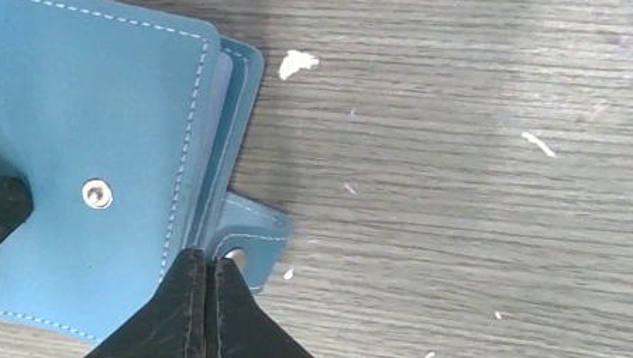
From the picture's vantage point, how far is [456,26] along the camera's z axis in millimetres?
157

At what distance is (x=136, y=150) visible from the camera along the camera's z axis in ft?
0.50

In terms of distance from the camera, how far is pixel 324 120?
16.7 centimetres

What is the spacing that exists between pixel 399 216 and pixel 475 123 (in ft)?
0.10

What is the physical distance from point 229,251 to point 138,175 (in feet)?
0.12

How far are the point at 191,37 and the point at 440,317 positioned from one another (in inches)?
4.26

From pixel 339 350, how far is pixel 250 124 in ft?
0.25

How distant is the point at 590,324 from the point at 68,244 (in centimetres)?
14.9

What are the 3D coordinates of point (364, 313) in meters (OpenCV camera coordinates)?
(0.014, 0.041, 0.187)

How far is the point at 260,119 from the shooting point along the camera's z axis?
168mm

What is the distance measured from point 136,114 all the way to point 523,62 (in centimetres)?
9.6

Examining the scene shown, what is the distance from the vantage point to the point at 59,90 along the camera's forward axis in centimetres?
14.7

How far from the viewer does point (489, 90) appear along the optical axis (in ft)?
0.53

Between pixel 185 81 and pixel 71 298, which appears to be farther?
pixel 71 298

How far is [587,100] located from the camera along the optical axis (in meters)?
0.16

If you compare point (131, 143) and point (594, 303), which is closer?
point (131, 143)

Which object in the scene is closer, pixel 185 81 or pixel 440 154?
pixel 185 81

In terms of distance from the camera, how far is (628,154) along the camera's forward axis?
0.17 meters

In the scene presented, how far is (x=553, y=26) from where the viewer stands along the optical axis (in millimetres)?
155

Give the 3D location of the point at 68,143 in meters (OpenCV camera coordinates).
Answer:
(-0.065, -0.010, 0.153)

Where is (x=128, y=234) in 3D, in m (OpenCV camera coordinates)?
(-0.052, 0.015, 0.162)
